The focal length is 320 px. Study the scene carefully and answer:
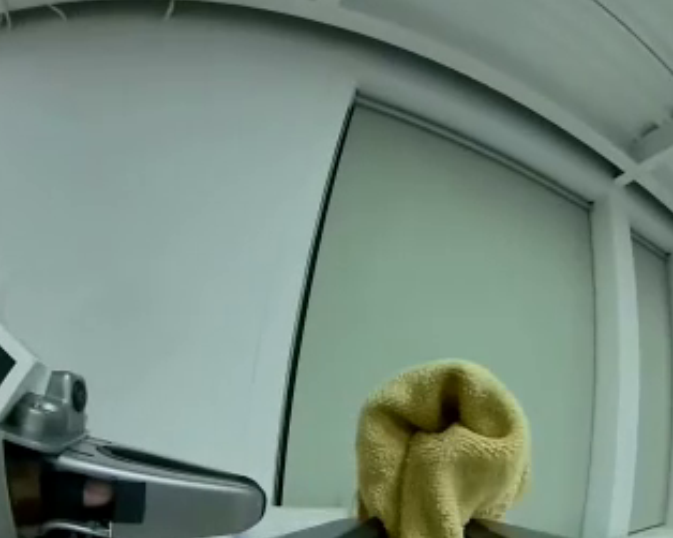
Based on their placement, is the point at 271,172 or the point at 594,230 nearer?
the point at 271,172

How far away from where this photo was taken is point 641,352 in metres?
1.52

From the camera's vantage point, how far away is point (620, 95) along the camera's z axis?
4.645 feet

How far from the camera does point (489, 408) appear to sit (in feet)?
0.27

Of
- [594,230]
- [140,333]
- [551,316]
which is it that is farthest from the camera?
[594,230]

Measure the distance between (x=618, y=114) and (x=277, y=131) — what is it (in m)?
1.91

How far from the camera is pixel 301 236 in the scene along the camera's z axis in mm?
1161

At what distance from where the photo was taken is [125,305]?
3.267 ft

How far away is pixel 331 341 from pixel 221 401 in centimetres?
44.8

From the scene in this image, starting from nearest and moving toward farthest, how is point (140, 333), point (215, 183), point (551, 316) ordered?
point (140, 333)
point (215, 183)
point (551, 316)

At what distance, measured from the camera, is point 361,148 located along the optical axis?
1578 mm

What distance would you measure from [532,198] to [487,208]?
386 millimetres

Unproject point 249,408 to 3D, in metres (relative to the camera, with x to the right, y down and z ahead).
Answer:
(-0.274, 0.396, 0.920)

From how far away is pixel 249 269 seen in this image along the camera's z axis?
42.96 inches

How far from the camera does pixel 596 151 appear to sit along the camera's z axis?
1594mm

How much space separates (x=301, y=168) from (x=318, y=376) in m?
0.77

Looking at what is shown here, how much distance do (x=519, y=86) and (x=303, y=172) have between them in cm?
118.2

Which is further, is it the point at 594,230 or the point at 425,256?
the point at 594,230

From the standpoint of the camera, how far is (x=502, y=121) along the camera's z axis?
160.7 cm

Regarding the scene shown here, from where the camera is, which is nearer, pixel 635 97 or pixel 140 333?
pixel 140 333

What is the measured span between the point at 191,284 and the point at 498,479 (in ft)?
3.60

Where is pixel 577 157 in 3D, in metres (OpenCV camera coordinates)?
(1.388, -0.777, 1.672)

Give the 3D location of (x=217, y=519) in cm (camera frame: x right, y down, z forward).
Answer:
(-6.2, 10.9, 12.2)
